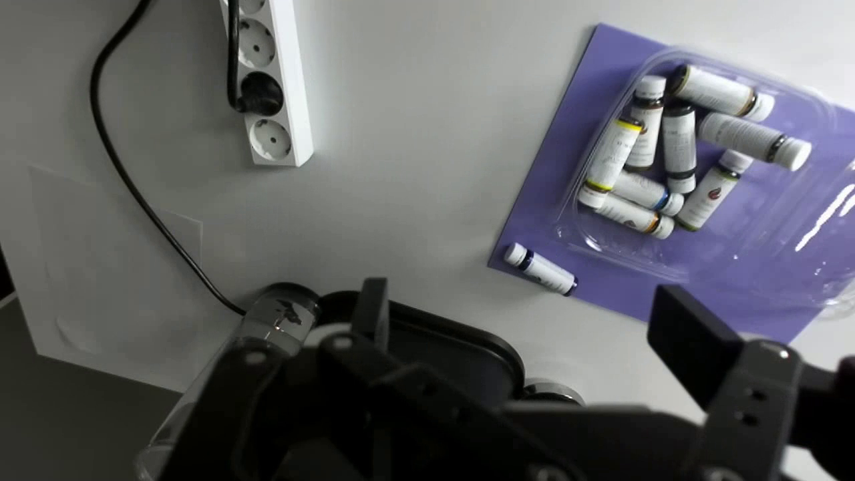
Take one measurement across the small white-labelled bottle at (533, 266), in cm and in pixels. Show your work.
Real size ≈ 8.1 cm
Edge pixels: (506, 251), (574, 290)
Size in pixels = √((574 − 506)² + (290 − 251)²) = 78 px
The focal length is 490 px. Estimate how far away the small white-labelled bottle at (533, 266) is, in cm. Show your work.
Distance from the camera = focal length × real size / size in pixels = 490 × 8.1 / 78 = 50.9 cm
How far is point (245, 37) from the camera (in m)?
0.42
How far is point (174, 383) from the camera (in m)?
0.74
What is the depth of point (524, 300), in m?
0.54
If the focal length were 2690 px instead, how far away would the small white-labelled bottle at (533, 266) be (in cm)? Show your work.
Distance from the camera = focal length × real size / size in pixels = 2690 × 8.1 / 78 = 279.3 cm
